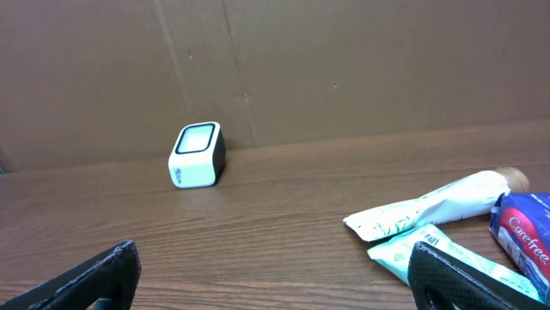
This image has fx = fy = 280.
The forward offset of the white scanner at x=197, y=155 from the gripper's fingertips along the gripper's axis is 39.9 cm.
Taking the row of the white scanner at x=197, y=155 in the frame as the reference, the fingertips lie below it.
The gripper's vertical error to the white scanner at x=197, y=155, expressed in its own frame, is 14.7 cm down.
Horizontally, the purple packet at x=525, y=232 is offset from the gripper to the right.
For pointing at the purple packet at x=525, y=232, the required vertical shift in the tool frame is down.
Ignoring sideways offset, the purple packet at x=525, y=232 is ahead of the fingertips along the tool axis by 12.6 cm.
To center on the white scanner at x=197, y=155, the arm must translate left.
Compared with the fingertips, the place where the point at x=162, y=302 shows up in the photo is lower.
